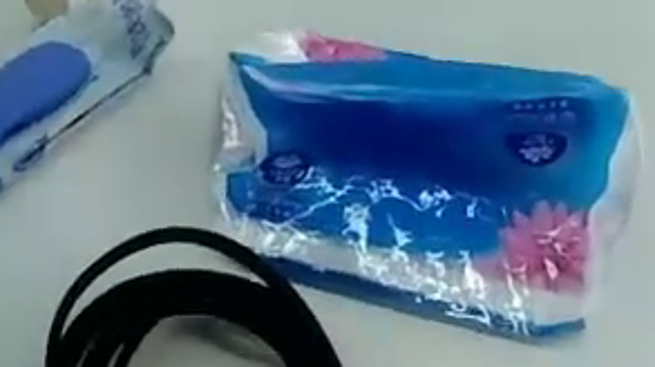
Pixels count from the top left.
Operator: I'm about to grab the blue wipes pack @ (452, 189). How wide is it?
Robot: The breadth of the blue wipes pack @ (452, 189) is about 7.7 cm.
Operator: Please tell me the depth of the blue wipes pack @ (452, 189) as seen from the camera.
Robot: The distance from the camera to the blue wipes pack @ (452, 189) is 15.1 cm.
